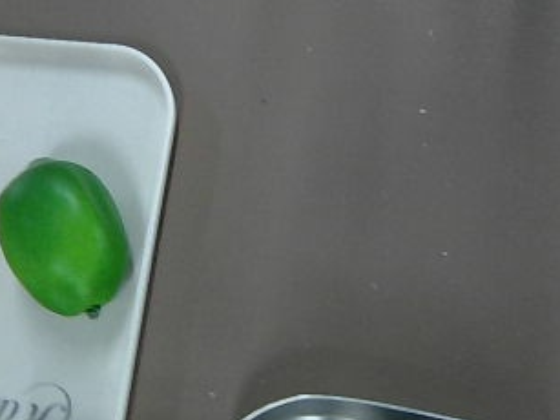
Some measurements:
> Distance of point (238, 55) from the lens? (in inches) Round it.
16 inches
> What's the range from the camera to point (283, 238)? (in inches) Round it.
15 inches
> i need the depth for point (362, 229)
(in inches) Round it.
15 inches
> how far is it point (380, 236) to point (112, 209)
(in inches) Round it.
5 inches
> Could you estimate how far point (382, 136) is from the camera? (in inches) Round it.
15 inches
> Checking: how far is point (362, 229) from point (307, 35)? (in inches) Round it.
4 inches
